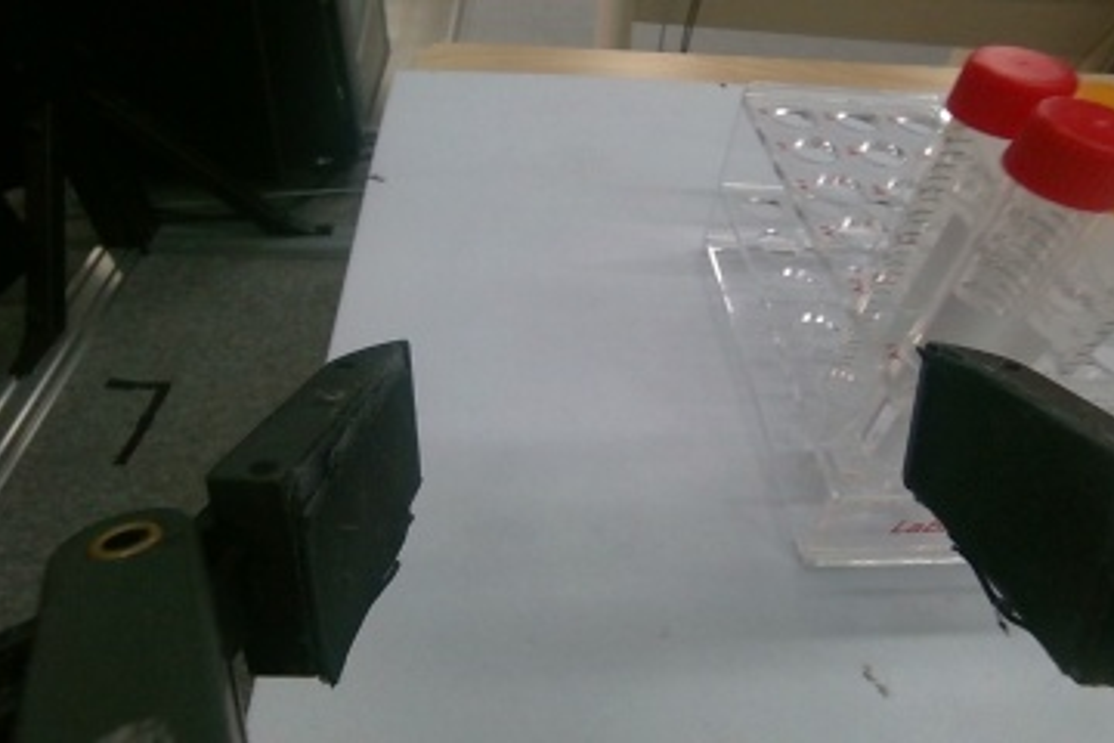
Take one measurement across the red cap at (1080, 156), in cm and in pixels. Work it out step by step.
Real size ≈ 1.9 cm
Edge pixels: (1056, 204), (1105, 107)
Size in the image = √((1105 − 1056)² + (204 − 107)²) = 109 px
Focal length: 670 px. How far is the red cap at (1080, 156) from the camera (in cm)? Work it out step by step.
Distance from the camera = focal length × real size / size in the image = 670 × 1.9 / 109 = 11.7 cm
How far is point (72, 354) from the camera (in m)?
1.098
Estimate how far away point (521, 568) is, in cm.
18.5
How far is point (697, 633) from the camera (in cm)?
17.6
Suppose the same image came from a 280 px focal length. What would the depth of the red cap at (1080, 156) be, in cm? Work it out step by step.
Distance from the camera = focal length × real size / size in the image = 280 × 1.9 / 109 = 4.9 cm
